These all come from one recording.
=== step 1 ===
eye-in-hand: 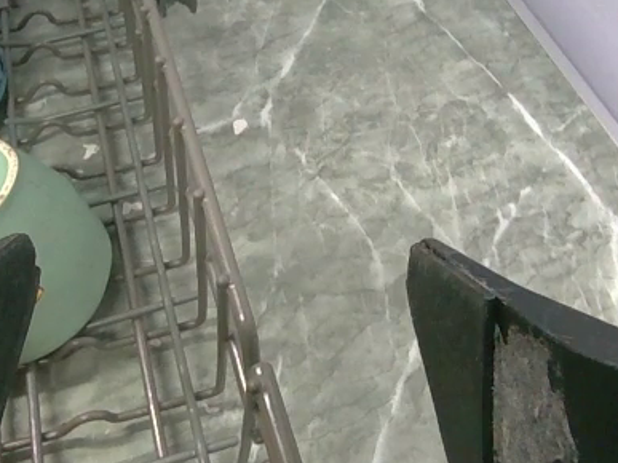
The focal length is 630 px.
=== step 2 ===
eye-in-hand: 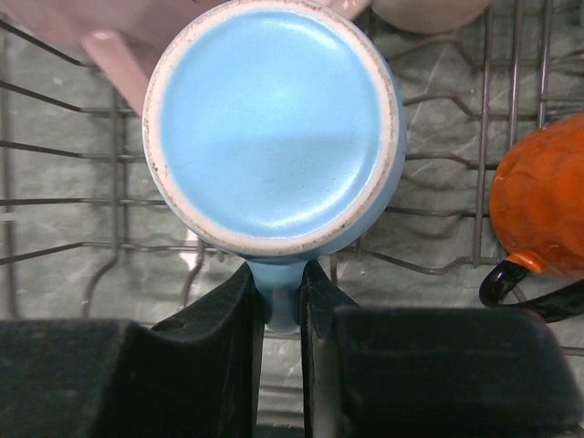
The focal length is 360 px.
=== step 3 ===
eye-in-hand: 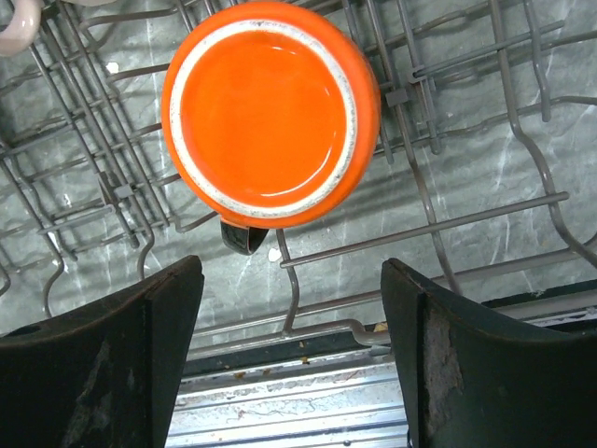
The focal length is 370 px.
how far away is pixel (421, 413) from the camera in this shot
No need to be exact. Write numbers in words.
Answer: ten centimetres
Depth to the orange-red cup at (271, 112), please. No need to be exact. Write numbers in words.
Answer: thirteen centimetres
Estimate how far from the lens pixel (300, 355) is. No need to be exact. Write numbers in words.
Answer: thirty centimetres
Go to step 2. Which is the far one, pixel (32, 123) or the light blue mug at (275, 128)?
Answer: pixel (32, 123)
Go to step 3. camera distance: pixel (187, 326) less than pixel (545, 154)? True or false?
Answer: true
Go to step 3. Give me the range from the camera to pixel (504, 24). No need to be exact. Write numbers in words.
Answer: nineteen centimetres
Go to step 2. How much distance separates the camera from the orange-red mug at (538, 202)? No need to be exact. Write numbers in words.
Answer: sixteen centimetres
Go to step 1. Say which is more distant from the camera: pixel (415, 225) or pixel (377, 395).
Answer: pixel (415, 225)
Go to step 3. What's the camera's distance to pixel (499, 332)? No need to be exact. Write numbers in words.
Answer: seven centimetres
